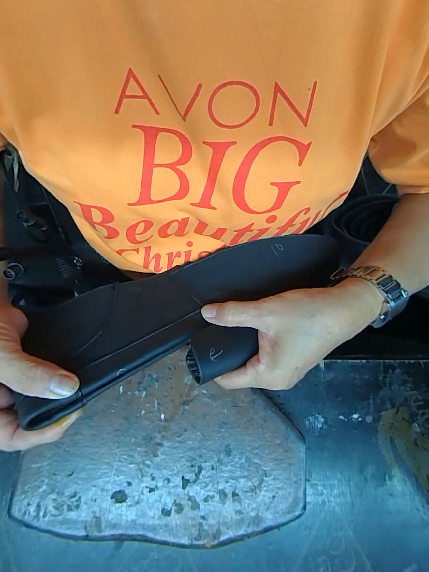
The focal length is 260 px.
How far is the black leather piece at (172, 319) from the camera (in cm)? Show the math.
Opposite edges: (24, 350), (339, 254)
Physical span ≈ 29.5 cm
Span in pixels = √((339 − 24)² + (350 − 254)²) = 329 px
Depth = focal length × physical span ÷ span in pixels = 260 × 29.5 ÷ 329 = 23.3 cm
